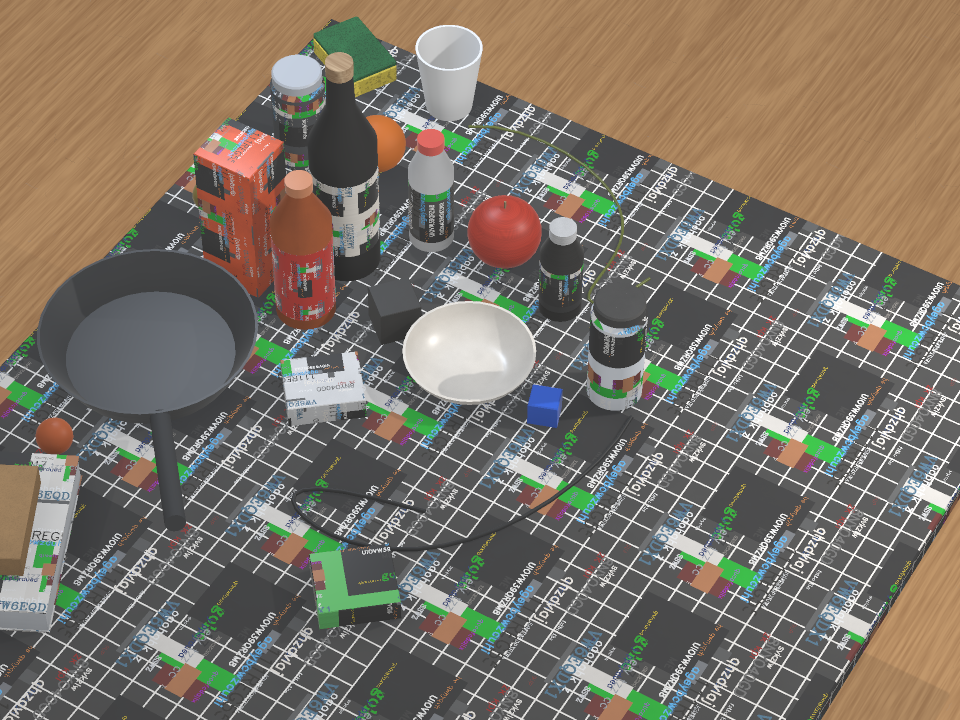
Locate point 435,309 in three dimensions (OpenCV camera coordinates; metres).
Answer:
(-0.049, -0.056, 3.061)

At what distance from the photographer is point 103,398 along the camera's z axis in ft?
9.887

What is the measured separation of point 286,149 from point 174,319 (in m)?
0.263

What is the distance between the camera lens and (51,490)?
2892mm

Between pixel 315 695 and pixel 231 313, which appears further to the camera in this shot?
pixel 231 313

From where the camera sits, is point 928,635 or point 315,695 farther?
point 928,635

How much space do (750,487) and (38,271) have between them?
1664 millimetres

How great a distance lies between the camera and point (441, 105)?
328.1 cm

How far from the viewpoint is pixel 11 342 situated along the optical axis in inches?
164.49

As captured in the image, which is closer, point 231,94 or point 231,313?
point 231,313

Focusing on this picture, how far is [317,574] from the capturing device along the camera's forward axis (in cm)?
283.1

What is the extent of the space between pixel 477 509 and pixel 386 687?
0.796 feet

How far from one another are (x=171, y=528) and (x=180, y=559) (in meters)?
0.059

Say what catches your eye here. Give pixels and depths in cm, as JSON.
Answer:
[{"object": "jar", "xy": [617, 346], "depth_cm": 292.6}]

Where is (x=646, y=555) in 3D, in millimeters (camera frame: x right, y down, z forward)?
(173, 203, 2885)

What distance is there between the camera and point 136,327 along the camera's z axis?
3.081 metres

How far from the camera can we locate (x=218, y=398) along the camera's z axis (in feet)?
9.908

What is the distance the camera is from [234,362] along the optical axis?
3047 mm
